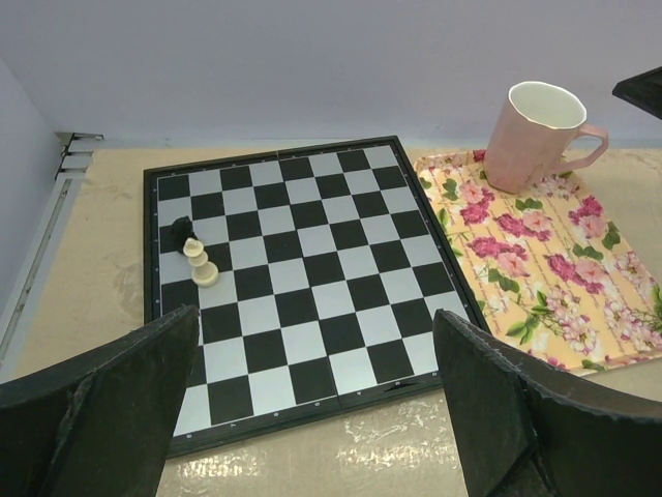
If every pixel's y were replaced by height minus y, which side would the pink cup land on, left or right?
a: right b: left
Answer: a
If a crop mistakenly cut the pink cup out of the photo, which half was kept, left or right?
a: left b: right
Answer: a
